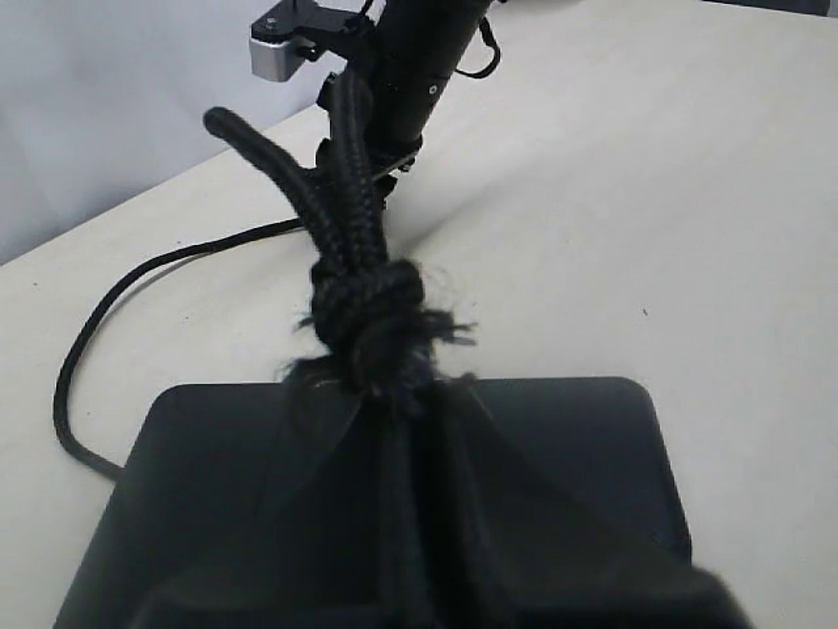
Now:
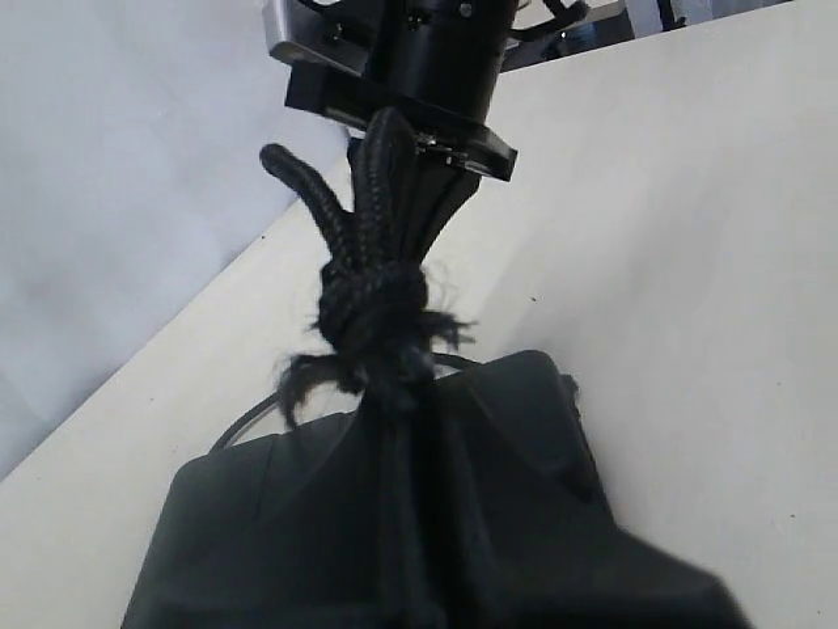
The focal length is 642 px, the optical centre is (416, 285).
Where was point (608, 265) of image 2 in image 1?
[748, 302]
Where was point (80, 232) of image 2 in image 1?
[152, 19]
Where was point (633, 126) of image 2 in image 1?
[817, 128]
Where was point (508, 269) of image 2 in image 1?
[623, 255]
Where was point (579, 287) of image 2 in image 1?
[705, 316]
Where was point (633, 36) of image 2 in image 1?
[825, 4]
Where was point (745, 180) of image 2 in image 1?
out of view
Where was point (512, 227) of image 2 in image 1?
[640, 201]
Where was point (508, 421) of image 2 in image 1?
[617, 513]
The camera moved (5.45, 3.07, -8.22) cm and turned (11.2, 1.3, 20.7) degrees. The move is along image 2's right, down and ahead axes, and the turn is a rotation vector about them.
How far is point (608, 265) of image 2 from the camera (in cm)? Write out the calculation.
Match in image 1: (748, 302)
Lens distortion: small
With the camera's turn undone = (748, 302) rotated by (-11.2, -1.3, -20.7) degrees = (739, 309)
Shift in x = 739 - 608 = 131 px
Pixels from centre = 739 - 416 = 323 px
Depth = (focal length * move right - pixels from centre * move ahead) / shift = (642 * 5.45 - 323 * (-8.22)) / 131 = (3498.9 - (-2655.06)) / 131 = 6153.96 / 131 = 47.0 cm
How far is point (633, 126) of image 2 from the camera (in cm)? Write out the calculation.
Match in image 1: (817, 128)
Lens distortion: small
With the camera's turn undone = (817, 128) rotated by (-11.2, -1.3, -20.7) degrees = (725, 135)
Shift in x = 725 - 633 = 92 px
Pixels from centre = 725 - 416 = 309 px
Depth = (focal length * move right - pixels from centre * move ahead) / shift = (642 * 5.45 - 309 * (-8.22)) / 92 = (3498.9 - (-2539.98)) / 92 = 6038.88 / 92 = 65.6 cm
